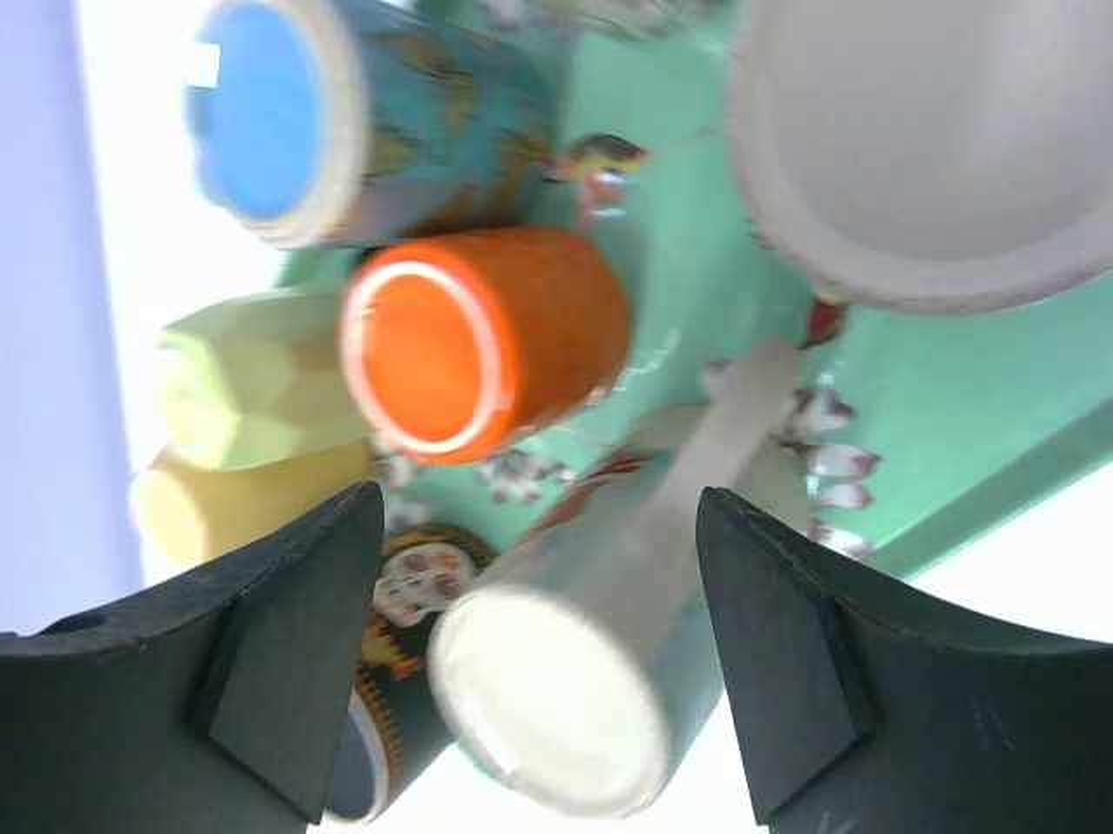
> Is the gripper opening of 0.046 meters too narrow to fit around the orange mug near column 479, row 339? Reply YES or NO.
YES.
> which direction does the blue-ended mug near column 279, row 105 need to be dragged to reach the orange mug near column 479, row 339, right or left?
Right.
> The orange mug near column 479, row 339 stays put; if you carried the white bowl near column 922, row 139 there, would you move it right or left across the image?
Left.
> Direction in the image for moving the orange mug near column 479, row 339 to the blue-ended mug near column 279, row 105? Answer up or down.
Up.
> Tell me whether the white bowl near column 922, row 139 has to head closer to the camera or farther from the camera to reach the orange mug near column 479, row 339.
Farther.
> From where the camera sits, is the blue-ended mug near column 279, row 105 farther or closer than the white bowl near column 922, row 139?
Farther.
